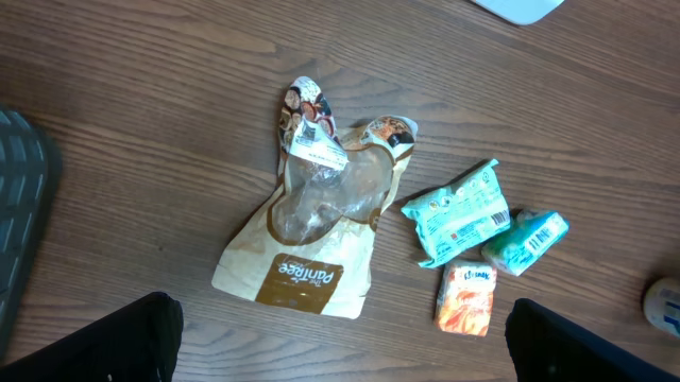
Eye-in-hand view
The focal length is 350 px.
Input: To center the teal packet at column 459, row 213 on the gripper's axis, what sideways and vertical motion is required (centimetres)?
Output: Right: 12.0 centimetres, down: 10.3 centimetres.
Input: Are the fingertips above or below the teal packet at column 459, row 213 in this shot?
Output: Below.
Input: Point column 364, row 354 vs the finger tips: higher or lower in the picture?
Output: Lower.
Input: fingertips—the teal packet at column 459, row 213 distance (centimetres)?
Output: About 28.4 centimetres.
